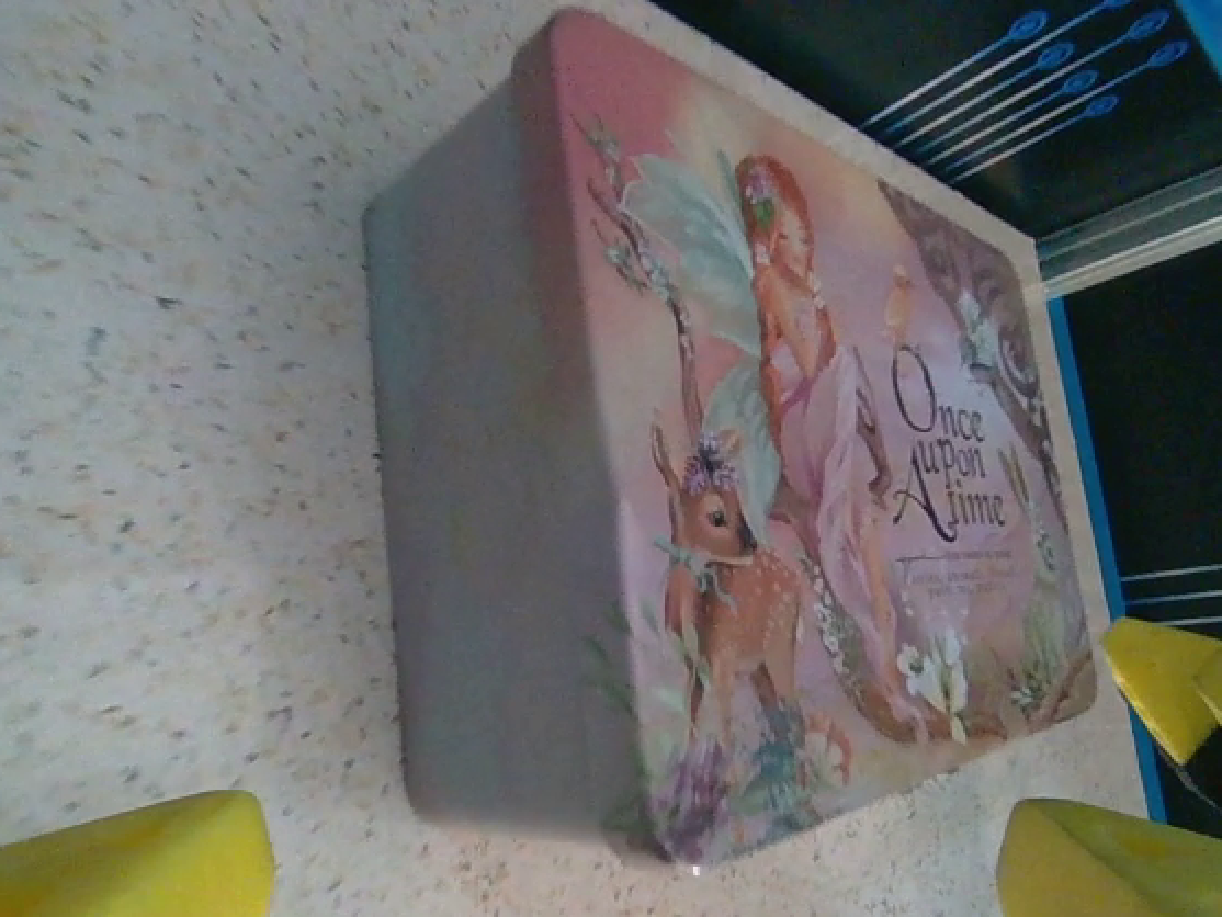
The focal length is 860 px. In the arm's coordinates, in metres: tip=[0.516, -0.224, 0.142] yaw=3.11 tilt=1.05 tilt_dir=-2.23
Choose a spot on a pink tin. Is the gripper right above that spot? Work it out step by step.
Pink tin: at (731, 538)
Where the gripper would land: (211, 813)
Offset right in the picture: about 0.065 m
Offset up in the picture: about 0.056 m
Picture right, in the arm's axes = (cos(yaw), sin(yaw)) = (cos(3.11), sin(3.11)) = (-1.000, 0.032)
Picture up, in the arm's axes = (-sin(yaw), cos(yaw)) = (-0.032, -1.000)
Move = offset right * picture right + offset up * picture up = 0.065 * (-1.000, 0.032) + 0.056 * (-0.032, -1.000) = (-0.067, -0.054) m
New position = tip + move = (0.516, -0.224) + (-0.067, -0.054) = (0.449, -0.278) m
Length of the move = sqrt((-0.067)^2 + (-0.054)^2) = 0.086 m
Lined up (within 0.02 m)? 0.086 >= 0.02, so no
